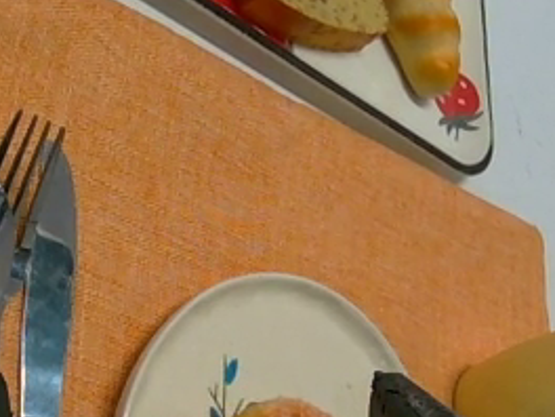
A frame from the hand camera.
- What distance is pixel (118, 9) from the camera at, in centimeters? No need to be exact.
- 36 centimeters
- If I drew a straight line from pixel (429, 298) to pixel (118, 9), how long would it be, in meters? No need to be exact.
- 0.24 meters
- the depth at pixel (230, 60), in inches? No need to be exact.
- 17 inches
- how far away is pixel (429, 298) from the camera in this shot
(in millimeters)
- 483 millimeters
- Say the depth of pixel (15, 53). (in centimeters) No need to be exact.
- 32 centimeters
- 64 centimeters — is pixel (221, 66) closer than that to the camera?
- yes
